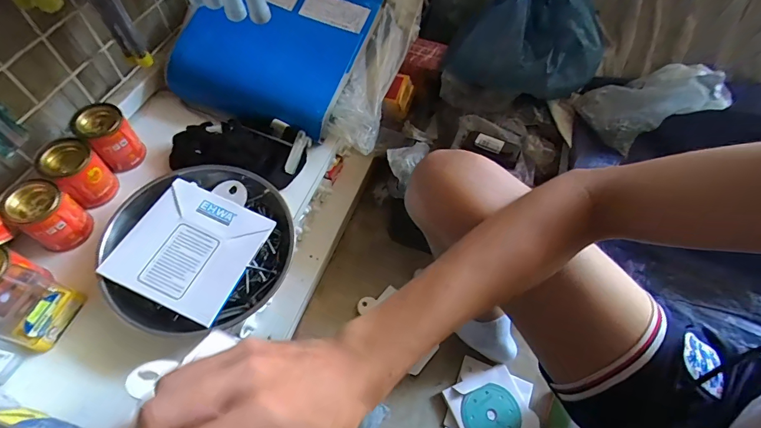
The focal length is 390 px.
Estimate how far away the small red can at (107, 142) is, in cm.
47.9
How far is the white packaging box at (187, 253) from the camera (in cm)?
42.6
